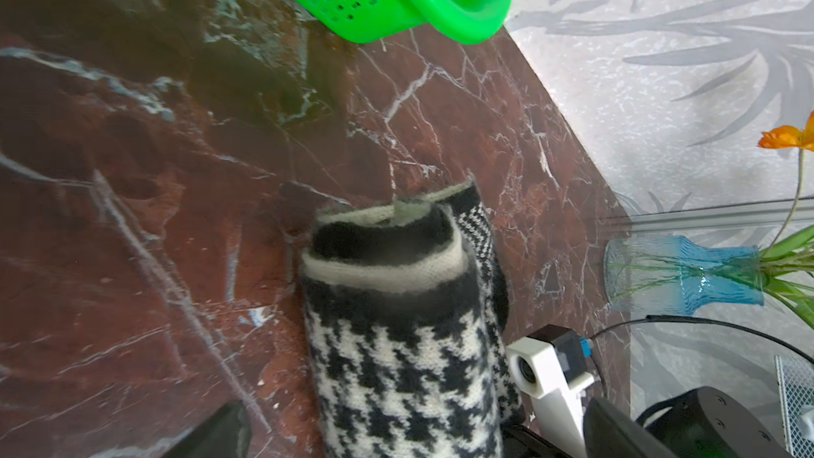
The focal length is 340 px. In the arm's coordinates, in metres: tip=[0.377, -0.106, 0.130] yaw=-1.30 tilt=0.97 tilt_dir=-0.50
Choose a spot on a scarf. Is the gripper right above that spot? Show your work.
Scarf: pixel (405, 369)
Where the gripper would land: (256, 356)
Gap right in the picture ≈ 0.040 m
Gap up in the picture ≈ -0.001 m
Picture right, in the arm's axes = (cos(yaw), sin(yaw)) = (cos(-1.30), sin(-1.30)) = (0.267, -0.964)
Picture up, in the arm's axes = (-sin(yaw), cos(yaw)) = (0.964, 0.267)
Move = gap right * picture right + gap up * picture up = 0.040 * (0.267, -0.964) + (-0.001) * (0.964, 0.267) = (0.010, -0.039) m
Goal = tip + move = (0.377, -0.106) + (0.010, -0.039) = (0.387, -0.145) m
Distance to move = sqrt(0.010^2 + (-0.039)^2) = 0.040 m
Lined up (within 0.02 m)? 0.040 >= 0.02, so no
